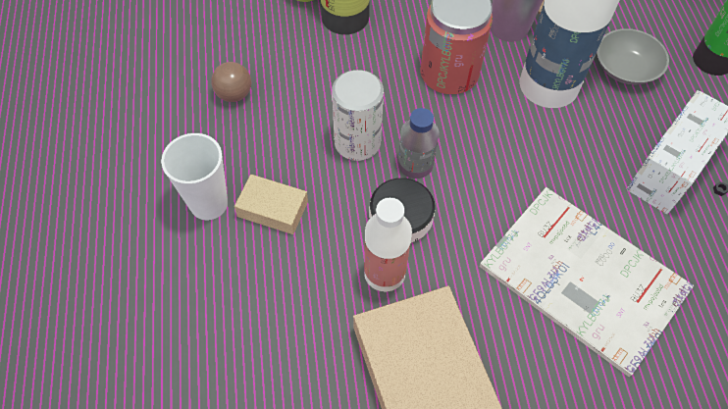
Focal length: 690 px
Camera-to-point at column 52, row 140 range? [cm]
Answer: Approx. 98.1 cm.
I'd like the distance from the camera to the box at column 271, row 204. [cm]
Answer: Approx. 89.9 cm.
Not the pixel distance, the real one: how far is the cup at column 515, row 3 from the jar at column 455, row 38? [cm]
Answer: Approx. 14.1 cm.
Compare the depth of the point at column 424, row 345 and the jar at column 455, row 38. Which is farther?
Answer: The jar at column 455, row 38.
Need the farther of the point at column 216, row 185 and the cup at column 515, row 3 from the camera.
Answer: The cup at column 515, row 3.
From the camera's point of view, how much farther is the point at column 591, row 70 than the point at column 565, row 319? [cm]
Answer: Approx. 21.0 cm.
what's the real distance the point at column 591, row 70 to the box at column 271, row 204
[cm]
Answer: Approx. 53.1 cm.
camera to the point at column 468, row 231 distance pls
[cm]
Answer: Approx. 91.4 cm.
